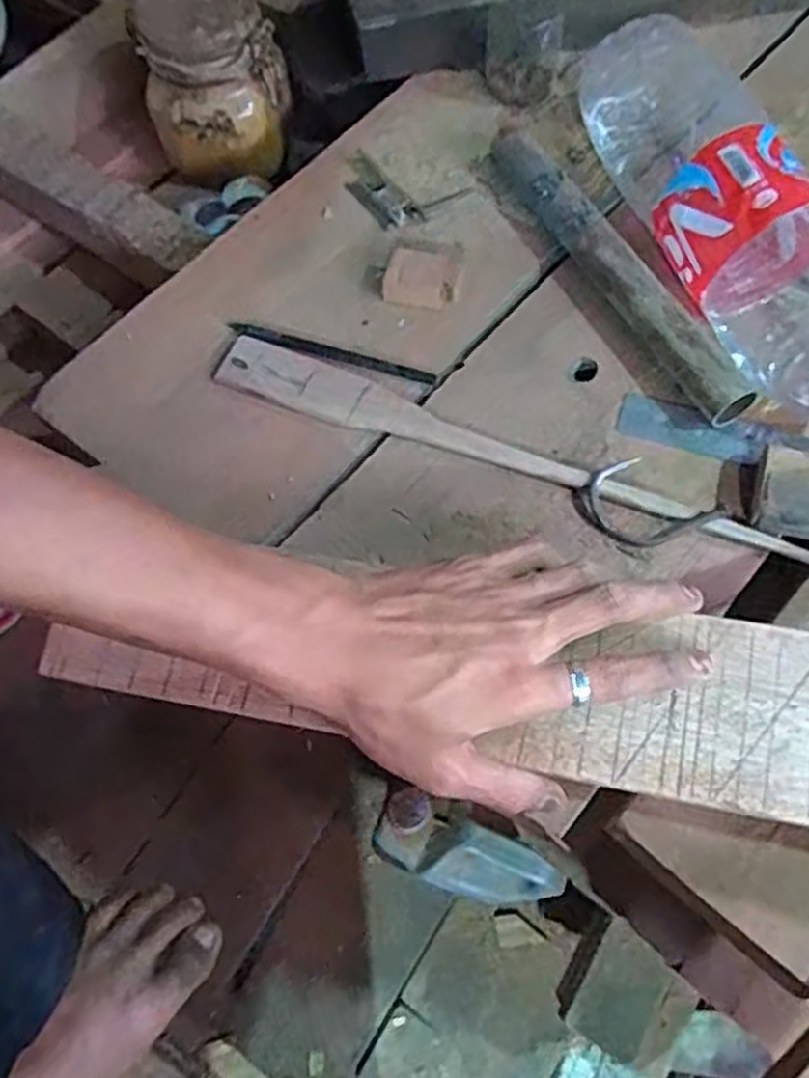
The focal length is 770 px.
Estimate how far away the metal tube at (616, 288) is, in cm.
49.0
